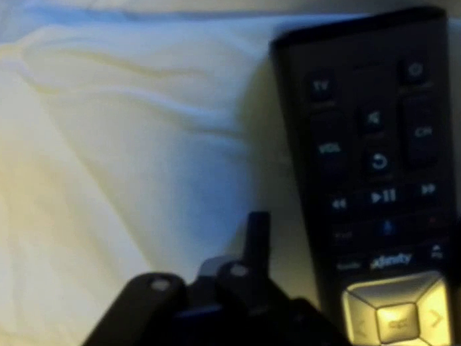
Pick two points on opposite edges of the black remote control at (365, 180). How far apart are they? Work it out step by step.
True size ≈ 4.4 cm
Edges: (297, 184), (453, 176)
Apparent size = √((453 - 297)² + (184 - 176)²) = 156 px
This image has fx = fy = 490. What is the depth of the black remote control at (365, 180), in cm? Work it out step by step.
Depth = focal length · true size / apparent size = 490 · 4.4 / 156 = 13.8 cm
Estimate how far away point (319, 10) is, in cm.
14.6
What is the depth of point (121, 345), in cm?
9.4
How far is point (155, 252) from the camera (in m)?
0.170
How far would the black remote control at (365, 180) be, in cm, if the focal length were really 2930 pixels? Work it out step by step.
Depth = focal length · true size / apparent size = 2930 · 4.4 / 156 = 82.6 cm
